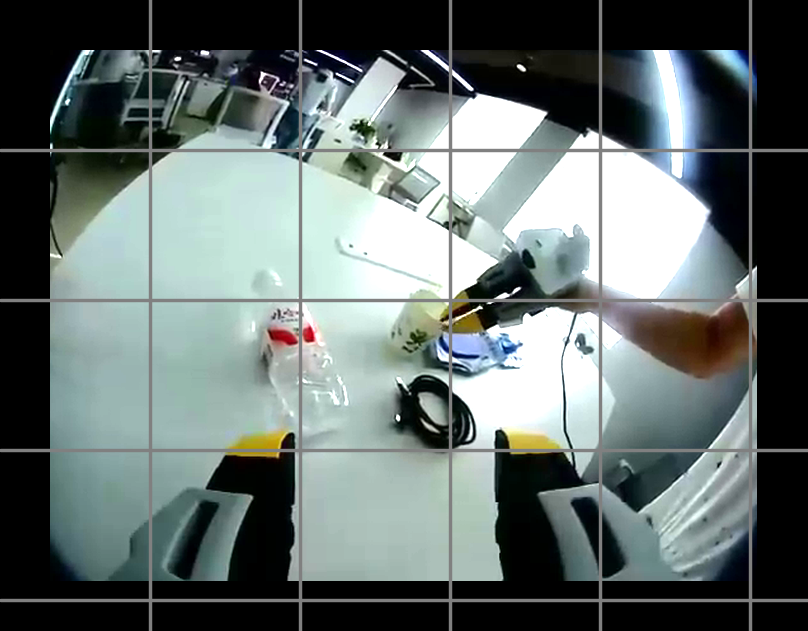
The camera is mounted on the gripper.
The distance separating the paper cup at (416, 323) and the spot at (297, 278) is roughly 7 inches.
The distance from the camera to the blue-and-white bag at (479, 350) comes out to 20 inches.
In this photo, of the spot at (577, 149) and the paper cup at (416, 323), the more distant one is the spot at (577, 149).
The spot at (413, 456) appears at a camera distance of 10 inches.
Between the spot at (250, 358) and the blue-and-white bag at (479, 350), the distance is 16 inches.
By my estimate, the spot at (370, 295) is 17 inches from the camera.
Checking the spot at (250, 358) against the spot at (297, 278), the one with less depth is the spot at (250, 358).
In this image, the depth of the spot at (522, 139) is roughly 108 inches.
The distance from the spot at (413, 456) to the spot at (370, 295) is 11 inches.
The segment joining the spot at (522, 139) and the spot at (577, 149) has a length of 33 inches.
